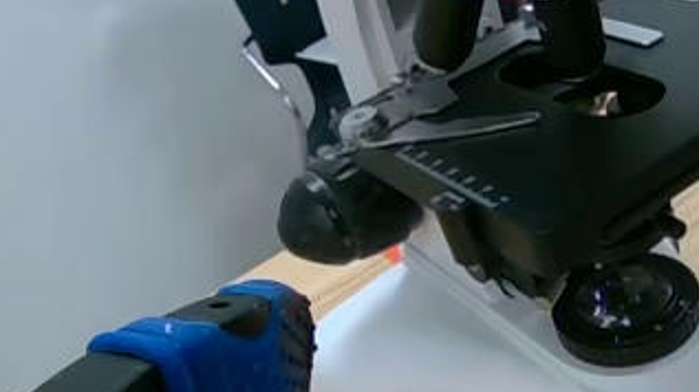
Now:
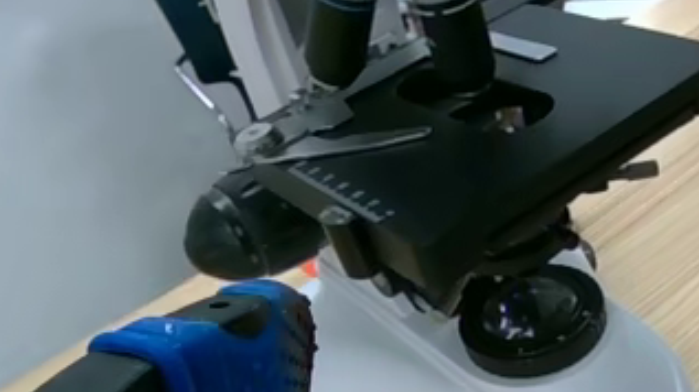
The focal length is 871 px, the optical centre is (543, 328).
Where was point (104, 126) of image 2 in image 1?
[173, 107]
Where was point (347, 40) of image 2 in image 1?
[457, 23]
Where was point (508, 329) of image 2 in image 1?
[602, 317]
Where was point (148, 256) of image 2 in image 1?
[214, 236]
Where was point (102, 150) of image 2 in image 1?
[171, 131]
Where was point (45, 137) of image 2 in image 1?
[117, 118]
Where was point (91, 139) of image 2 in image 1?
[161, 120]
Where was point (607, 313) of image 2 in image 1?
out of view
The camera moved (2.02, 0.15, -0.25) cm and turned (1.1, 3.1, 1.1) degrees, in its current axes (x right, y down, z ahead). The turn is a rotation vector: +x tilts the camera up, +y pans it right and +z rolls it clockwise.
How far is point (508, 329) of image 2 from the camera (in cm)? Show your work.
Match in image 1: (602, 317)
Lens distortion: small
With the camera's turn undone = (602, 317) rotated by (-1.1, -3.1, -1.1) degrees = (555, 333)
Parallax in x = 555 - 508 = 47 px
Pixels from centre = 555 - 543 = 12 px
Depth = (focal length × move right - pixels from centre × move ahead) / parallax = (871 × 2.02 - 12 × (-0.25)) / 47 = (1759.42 - (-3)) / 47 = 1762.42 / 47 = 37.5 cm
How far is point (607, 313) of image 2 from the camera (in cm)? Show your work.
Match in image 1: out of view, so can't triangulate
Depth by eye ≈ 37.8 cm
